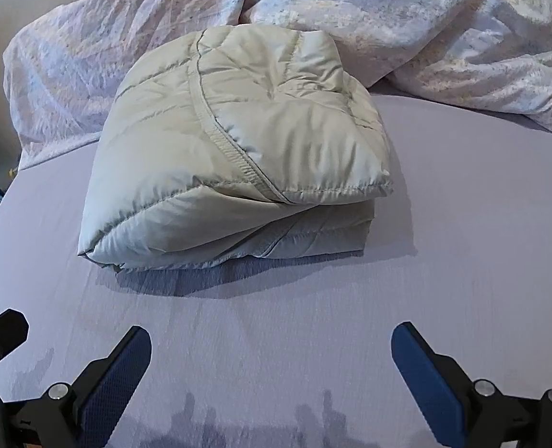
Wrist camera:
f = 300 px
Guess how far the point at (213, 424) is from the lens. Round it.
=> The depth is 20 centimeters.
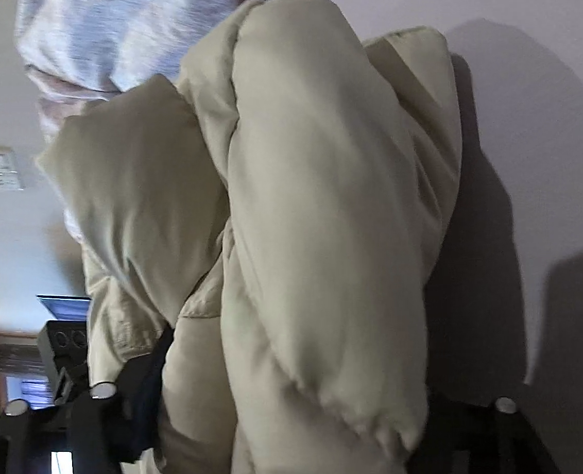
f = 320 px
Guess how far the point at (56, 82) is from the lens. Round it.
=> The depth is 36 centimeters.
